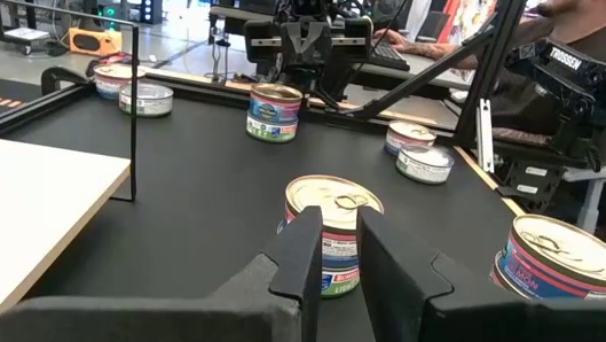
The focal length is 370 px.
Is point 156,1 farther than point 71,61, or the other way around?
point 156,1

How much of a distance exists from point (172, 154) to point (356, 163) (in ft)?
0.910

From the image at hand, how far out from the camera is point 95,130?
0.523m

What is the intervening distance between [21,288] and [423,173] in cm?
49.5

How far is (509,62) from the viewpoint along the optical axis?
31.58 inches

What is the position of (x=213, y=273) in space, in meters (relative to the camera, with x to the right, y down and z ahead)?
(-0.077, 0.088, 0.321)

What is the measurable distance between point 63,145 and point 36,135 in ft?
0.143

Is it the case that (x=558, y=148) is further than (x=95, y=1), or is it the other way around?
(x=95, y=1)

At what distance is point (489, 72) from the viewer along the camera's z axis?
0.702m

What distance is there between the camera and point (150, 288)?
0.294m

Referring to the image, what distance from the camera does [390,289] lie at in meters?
0.077

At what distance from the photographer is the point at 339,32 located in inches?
21.27

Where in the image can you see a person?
[590,22]

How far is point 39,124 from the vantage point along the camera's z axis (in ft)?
1.652

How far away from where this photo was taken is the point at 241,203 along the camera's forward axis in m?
0.427

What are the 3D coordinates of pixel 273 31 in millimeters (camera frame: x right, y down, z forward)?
(-44, -208, 548)

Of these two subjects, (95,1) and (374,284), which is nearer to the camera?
(374,284)

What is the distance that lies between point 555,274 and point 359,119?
50.7cm
